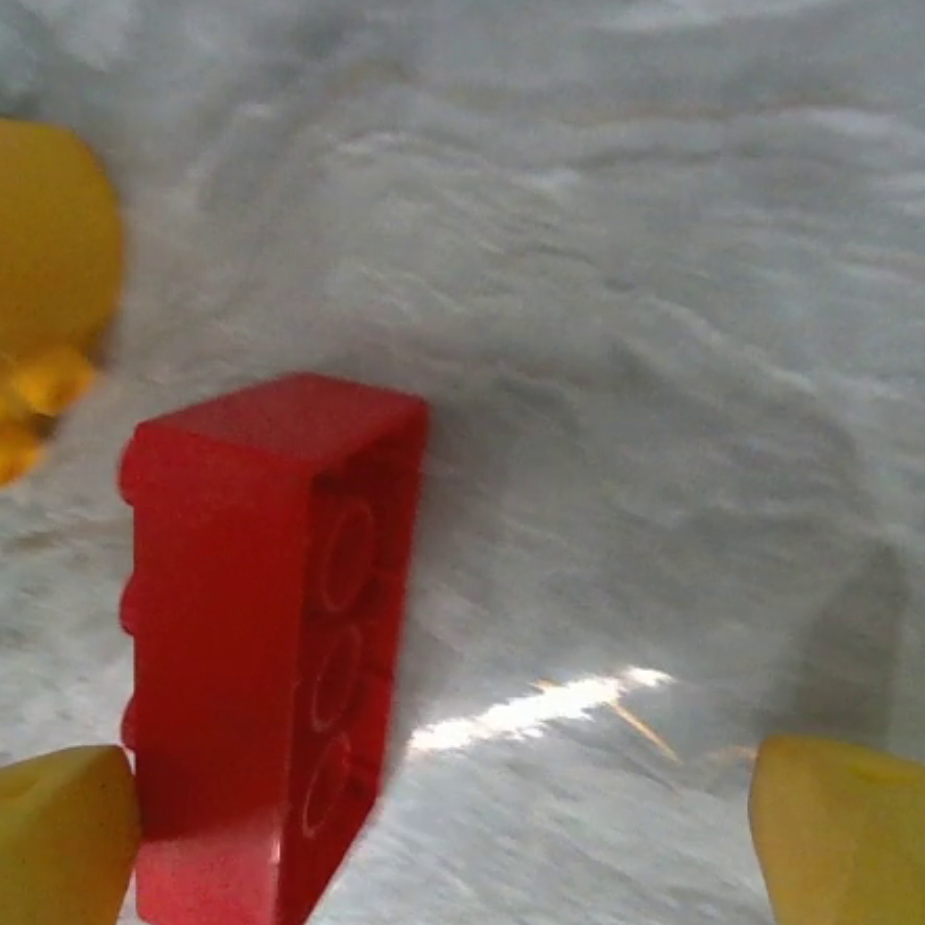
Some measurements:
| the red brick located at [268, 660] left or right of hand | Left |
